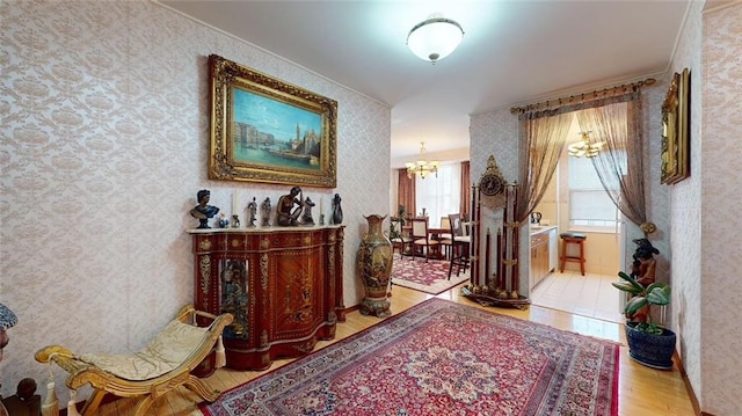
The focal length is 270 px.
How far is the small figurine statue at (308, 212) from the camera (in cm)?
289.0
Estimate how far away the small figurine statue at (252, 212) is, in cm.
252.9
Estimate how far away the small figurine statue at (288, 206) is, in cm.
261.1
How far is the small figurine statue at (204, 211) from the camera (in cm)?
212.9
